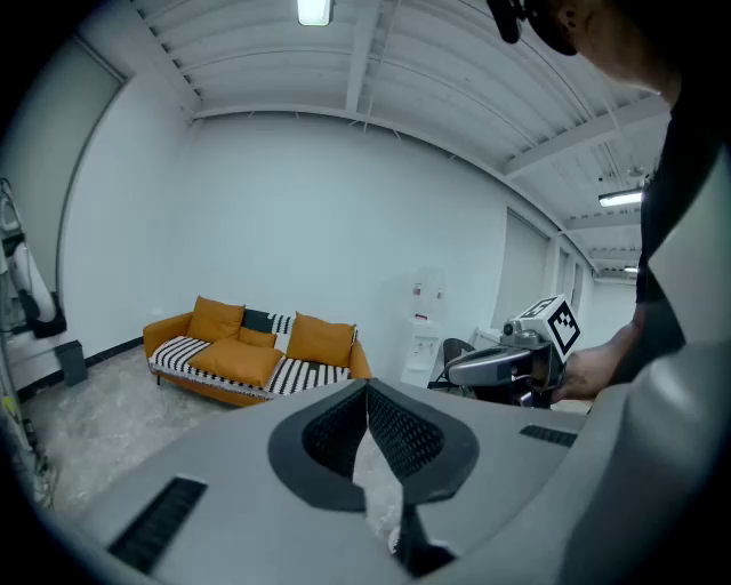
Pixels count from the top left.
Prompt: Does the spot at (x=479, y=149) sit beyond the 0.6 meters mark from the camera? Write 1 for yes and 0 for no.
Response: 1

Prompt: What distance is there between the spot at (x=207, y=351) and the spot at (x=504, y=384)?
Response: 1.4 meters

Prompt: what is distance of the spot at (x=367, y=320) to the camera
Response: 1.6 meters

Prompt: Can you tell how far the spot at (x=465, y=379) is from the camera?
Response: 0.2 meters

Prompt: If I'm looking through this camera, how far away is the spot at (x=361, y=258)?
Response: 1.6 meters

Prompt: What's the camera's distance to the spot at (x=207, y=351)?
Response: 0.9 meters

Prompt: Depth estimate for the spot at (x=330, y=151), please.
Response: 1.4 meters

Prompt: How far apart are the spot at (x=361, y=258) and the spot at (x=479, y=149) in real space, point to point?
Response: 1.9 meters

